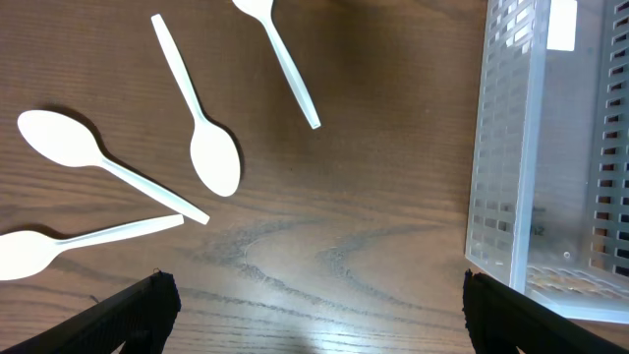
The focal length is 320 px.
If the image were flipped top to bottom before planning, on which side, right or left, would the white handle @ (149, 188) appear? Left.
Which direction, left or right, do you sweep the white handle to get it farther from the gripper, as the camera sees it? Left.
